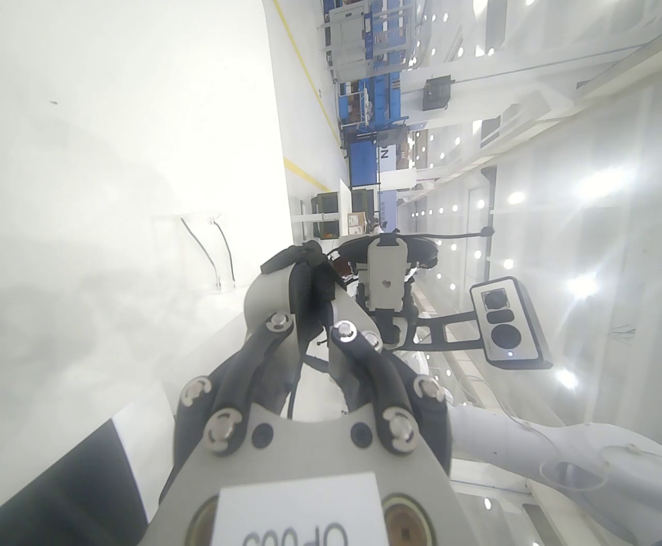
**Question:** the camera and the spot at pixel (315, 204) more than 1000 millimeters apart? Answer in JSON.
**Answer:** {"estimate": true}

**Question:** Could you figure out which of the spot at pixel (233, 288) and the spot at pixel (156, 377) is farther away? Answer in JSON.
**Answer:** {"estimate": "spot at pixel (233, 288)"}

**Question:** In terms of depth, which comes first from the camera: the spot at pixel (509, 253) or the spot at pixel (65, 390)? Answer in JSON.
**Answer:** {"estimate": "spot at pixel (65, 390)"}

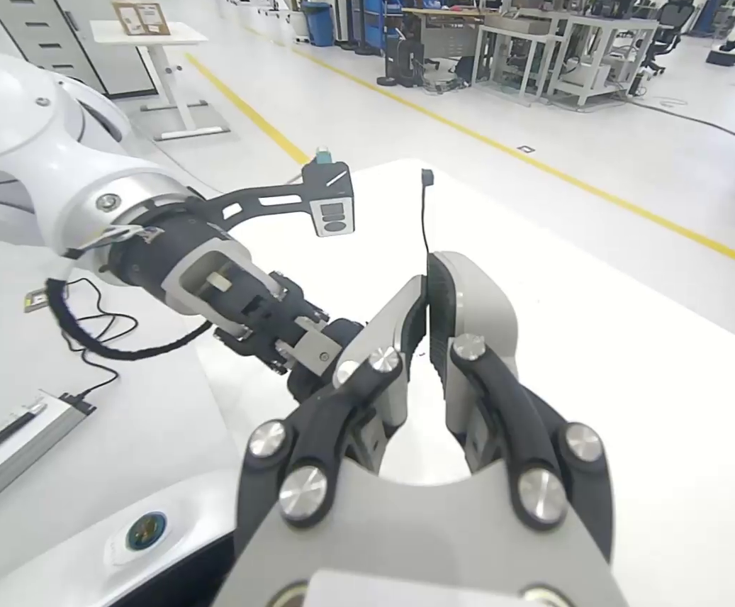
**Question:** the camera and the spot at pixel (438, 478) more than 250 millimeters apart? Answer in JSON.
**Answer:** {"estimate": true}

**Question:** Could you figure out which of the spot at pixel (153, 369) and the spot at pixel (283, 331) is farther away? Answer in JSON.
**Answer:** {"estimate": "spot at pixel (153, 369)"}

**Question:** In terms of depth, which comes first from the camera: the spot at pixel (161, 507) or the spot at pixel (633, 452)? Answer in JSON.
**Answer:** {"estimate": "spot at pixel (633, 452)"}

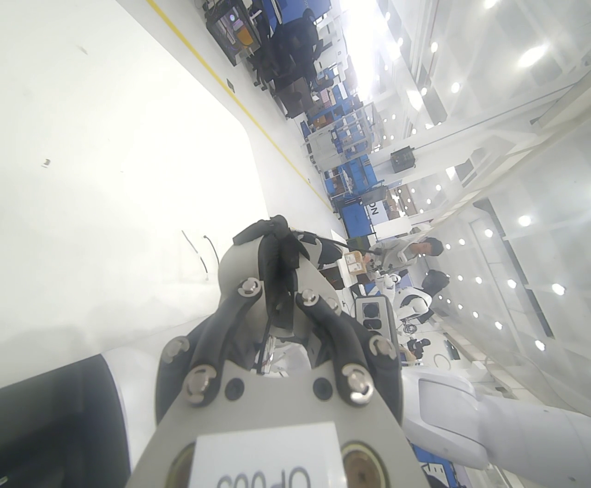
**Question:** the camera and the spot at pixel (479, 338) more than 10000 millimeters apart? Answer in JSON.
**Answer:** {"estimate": false}

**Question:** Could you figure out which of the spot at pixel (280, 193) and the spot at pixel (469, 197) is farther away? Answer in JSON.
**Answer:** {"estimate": "spot at pixel (469, 197)"}

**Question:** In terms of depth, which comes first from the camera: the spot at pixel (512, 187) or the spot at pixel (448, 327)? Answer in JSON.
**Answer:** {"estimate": "spot at pixel (512, 187)"}

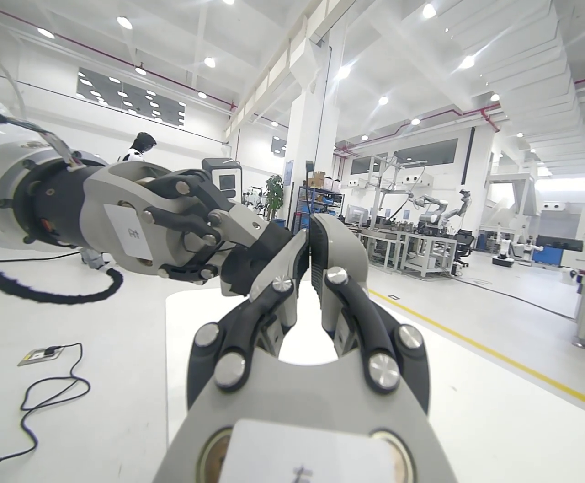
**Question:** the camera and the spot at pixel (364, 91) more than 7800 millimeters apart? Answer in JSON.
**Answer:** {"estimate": false}

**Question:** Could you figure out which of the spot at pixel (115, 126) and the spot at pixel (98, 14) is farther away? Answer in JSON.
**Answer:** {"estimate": "spot at pixel (115, 126)"}

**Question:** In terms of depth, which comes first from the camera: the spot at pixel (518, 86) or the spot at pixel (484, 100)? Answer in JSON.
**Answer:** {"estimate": "spot at pixel (518, 86)"}

